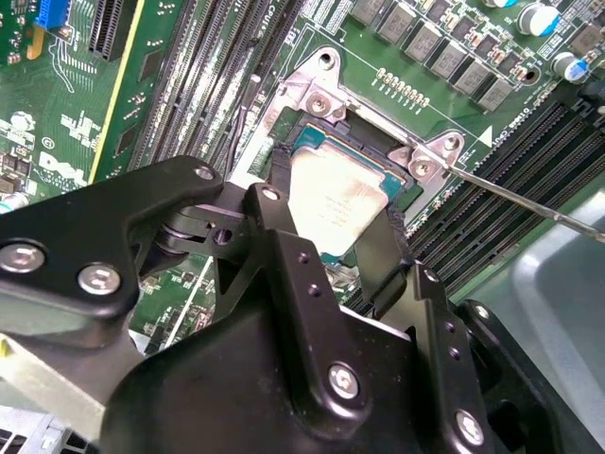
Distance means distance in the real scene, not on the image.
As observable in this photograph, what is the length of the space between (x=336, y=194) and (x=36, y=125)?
0.411ft

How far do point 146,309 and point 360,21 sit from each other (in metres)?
0.183

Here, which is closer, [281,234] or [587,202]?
[281,234]

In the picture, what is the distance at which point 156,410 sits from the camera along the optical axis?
5.1cm

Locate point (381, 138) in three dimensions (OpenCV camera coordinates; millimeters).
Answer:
(30, -33, 142)

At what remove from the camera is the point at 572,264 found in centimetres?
15.1

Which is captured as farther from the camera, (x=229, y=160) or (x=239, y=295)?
(x=229, y=160)

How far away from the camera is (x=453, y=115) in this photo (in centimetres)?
13.6

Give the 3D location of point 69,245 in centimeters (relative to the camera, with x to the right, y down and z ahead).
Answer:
(-4.1, 0.4, 6.5)

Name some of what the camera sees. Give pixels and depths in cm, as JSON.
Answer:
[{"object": "small square silver-topped cpu", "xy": [336, 203], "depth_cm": 15.3}]

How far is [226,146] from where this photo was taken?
0.486ft

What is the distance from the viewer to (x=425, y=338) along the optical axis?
0.087m

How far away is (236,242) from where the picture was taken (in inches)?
4.33

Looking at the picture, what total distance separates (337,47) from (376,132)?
0.109 ft

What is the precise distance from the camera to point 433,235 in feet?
0.541

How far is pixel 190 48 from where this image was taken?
128 mm

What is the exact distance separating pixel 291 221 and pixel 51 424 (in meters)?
0.228

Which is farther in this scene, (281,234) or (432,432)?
(281,234)
